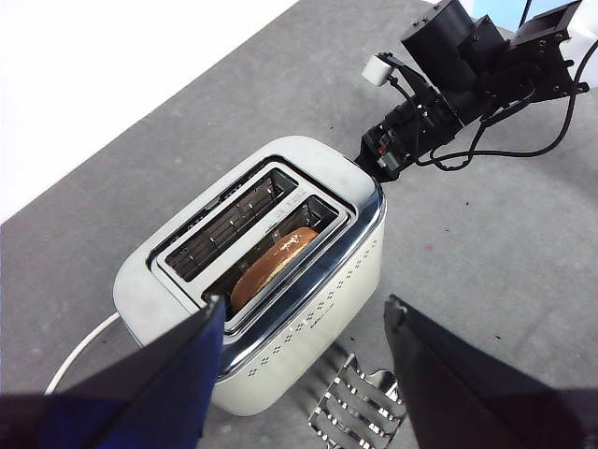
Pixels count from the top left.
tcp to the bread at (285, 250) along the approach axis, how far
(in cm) 22 cm
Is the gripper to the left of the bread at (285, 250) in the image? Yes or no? No
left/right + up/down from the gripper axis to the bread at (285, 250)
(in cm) Left: 2 cm and down: 8 cm
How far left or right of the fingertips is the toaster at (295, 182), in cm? Left: 1 cm
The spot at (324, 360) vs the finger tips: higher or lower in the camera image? Lower
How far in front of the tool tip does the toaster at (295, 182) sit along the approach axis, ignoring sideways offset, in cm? 29 cm
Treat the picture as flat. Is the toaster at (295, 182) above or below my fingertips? Above
